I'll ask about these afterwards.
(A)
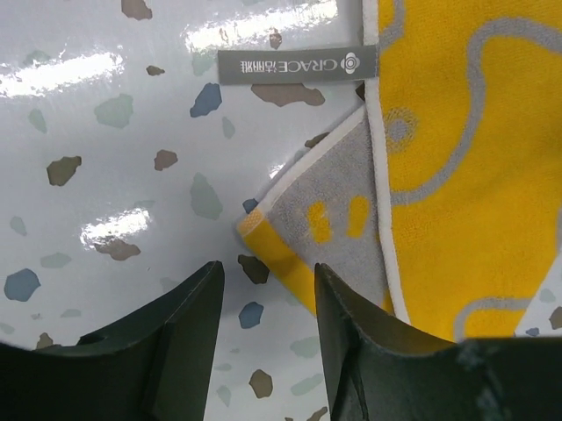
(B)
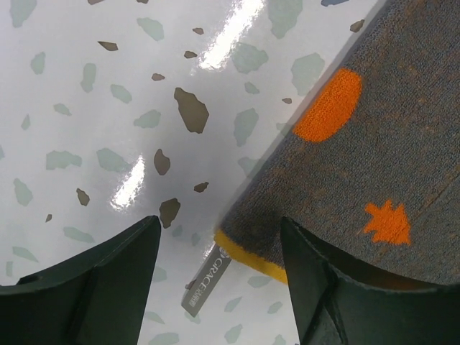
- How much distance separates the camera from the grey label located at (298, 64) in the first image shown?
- That's 0.140 metres.
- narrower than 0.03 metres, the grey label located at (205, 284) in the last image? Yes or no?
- Yes
